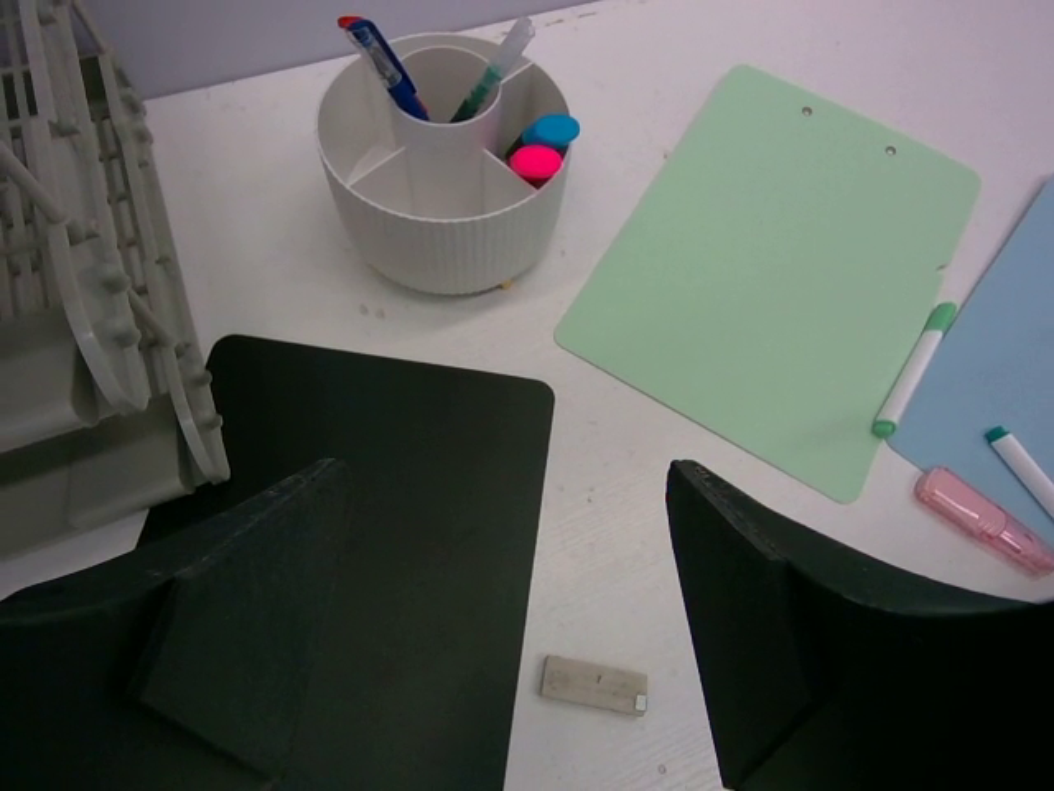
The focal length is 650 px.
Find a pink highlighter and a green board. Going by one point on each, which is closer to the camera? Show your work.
Pink highlighter: pixel (942, 490), depth ≈ 38.5 cm
Green board: pixel (763, 292), depth ≈ 44.5 cm
Compare the depths: 38.5 < 44.5
Closer: pink highlighter
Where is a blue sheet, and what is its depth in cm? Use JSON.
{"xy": [990, 378], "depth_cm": 42.9}
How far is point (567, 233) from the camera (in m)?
0.455
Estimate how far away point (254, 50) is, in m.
0.482
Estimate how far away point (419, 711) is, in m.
0.327
